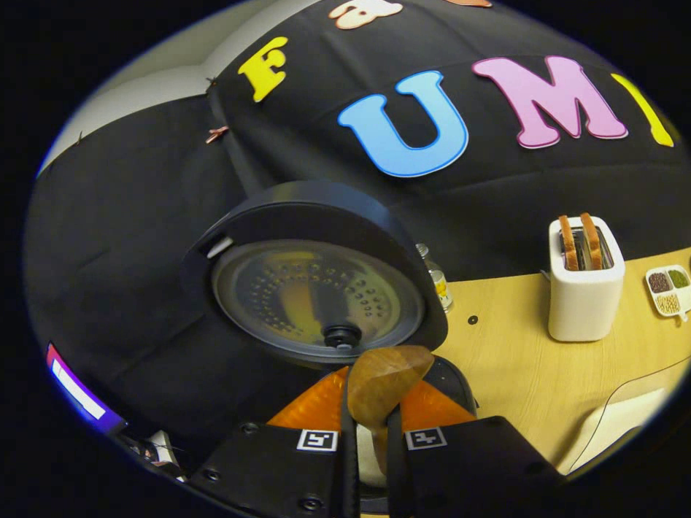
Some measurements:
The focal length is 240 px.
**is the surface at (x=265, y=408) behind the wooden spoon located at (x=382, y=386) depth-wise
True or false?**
True

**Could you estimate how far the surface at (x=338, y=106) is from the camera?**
55 cm

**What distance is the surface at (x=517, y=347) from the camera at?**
33 cm

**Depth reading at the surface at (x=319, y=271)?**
16 cm

